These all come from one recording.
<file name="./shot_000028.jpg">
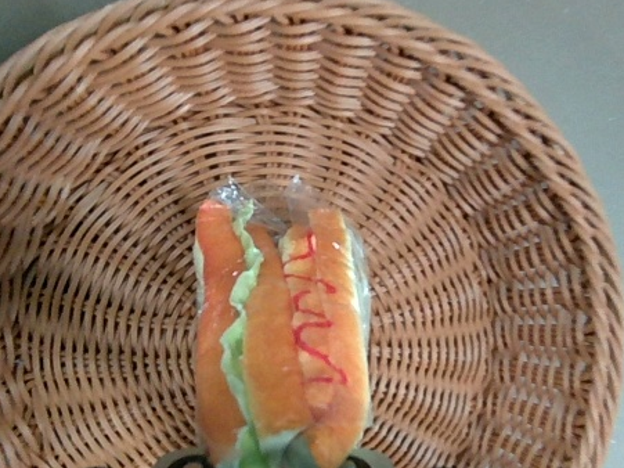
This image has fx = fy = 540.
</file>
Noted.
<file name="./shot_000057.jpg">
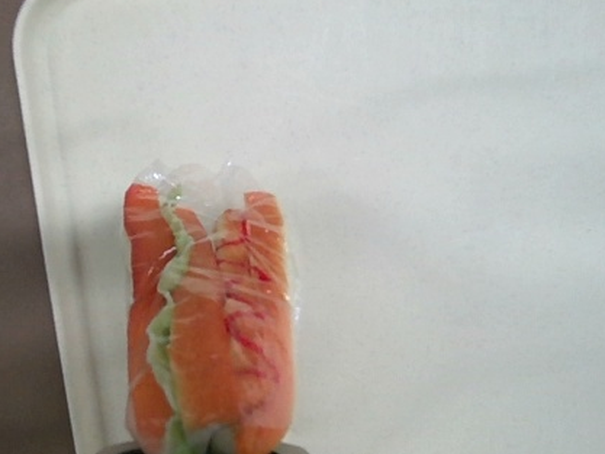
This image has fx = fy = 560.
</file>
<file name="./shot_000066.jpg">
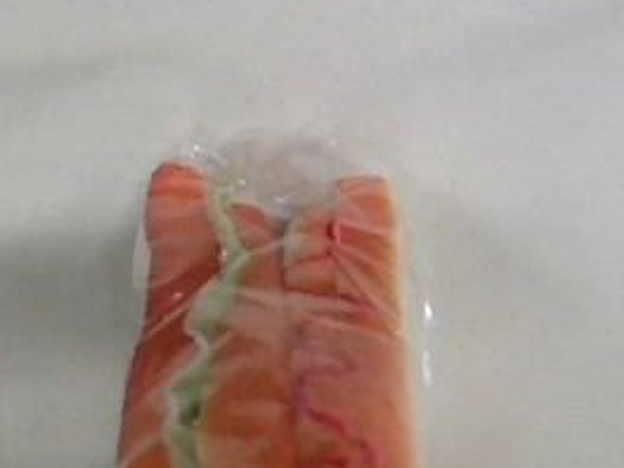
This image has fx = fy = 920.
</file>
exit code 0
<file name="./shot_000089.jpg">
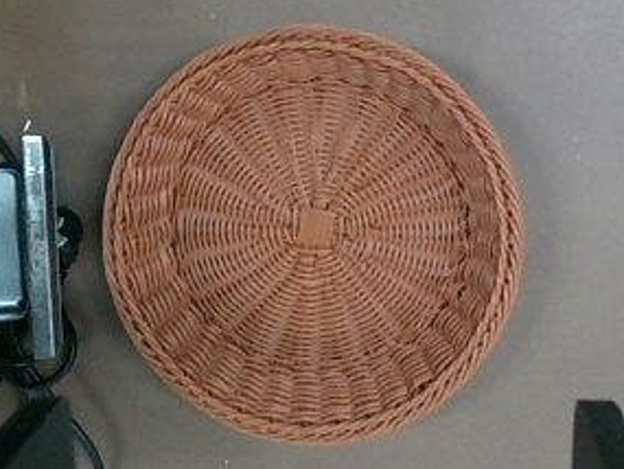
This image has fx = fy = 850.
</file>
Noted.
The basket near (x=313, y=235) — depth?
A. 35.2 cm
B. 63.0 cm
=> B.
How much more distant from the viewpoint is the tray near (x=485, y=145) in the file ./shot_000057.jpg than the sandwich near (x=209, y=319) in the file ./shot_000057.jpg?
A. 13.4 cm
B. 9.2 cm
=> A.
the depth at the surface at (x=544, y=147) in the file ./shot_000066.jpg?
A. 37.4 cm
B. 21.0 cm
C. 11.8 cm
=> B.
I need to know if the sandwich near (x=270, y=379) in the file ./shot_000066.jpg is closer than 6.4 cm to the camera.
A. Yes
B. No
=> B.
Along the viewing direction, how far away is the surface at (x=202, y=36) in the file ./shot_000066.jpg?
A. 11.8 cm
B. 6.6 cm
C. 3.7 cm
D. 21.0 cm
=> D.
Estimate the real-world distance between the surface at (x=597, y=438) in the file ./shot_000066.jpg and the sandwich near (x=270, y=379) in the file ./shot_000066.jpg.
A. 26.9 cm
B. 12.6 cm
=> B.
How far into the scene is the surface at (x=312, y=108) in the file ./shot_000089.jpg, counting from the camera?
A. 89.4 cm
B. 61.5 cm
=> B.
